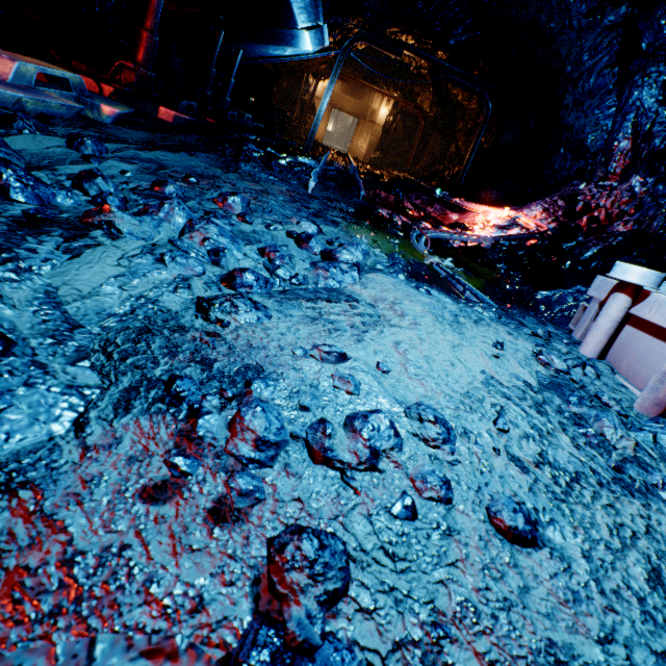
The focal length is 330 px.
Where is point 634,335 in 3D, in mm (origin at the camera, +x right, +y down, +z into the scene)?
(1915, 17, 2117)

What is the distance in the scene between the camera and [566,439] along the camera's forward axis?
1241 millimetres

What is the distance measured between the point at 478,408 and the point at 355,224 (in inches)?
117

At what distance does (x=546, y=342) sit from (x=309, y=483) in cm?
213

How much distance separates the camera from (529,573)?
28.0 inches

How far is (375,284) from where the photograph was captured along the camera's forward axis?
2.14 meters

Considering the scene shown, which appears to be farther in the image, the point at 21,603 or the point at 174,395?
the point at 174,395

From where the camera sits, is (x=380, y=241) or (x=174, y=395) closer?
(x=174, y=395)

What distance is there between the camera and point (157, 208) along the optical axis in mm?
1720

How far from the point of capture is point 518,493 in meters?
0.91

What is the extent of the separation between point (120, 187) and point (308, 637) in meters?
2.33

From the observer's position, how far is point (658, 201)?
4840 mm

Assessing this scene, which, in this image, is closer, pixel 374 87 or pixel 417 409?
pixel 417 409

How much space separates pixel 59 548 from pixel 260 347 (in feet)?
2.28

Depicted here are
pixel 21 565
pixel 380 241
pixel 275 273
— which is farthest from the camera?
pixel 380 241

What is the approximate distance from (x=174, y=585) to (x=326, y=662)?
0.25 meters

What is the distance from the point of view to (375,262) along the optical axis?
104 inches

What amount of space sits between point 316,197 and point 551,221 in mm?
4317

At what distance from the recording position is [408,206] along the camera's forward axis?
7293 millimetres

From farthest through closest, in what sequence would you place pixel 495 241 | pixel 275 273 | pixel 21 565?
pixel 495 241 > pixel 275 273 > pixel 21 565

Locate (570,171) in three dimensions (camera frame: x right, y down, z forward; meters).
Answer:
(5.46, -3.72, 7.65)

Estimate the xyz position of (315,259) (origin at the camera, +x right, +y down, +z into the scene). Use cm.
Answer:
(-12, -51, 232)

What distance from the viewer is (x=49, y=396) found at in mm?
710
